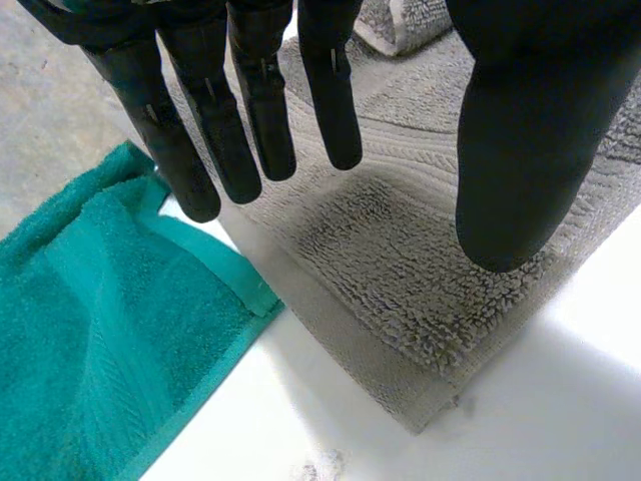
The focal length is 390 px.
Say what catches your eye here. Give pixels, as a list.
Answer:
- grey towel (401, 261)

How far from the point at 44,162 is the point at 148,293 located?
0.441 metres

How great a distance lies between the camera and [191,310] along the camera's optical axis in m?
0.192

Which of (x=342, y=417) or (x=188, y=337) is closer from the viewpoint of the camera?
(x=342, y=417)

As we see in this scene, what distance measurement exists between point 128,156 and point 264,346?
0.864 ft

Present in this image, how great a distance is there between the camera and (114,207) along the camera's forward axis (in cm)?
27.0

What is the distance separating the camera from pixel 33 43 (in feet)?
1.586

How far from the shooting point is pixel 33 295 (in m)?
0.240

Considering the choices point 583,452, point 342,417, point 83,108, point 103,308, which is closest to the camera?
point 583,452

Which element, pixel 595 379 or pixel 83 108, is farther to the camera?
pixel 83 108

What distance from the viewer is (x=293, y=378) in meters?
0.142

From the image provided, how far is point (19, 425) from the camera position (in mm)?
190

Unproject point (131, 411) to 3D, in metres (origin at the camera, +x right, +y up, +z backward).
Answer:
(-0.081, -0.072, -0.167)

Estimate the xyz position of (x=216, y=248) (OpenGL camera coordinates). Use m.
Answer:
(-0.059, -0.002, -0.221)

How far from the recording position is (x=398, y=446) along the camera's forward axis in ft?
0.369

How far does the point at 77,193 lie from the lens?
0.984 feet

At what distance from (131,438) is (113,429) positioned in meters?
0.012

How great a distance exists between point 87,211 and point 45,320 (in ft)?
0.266
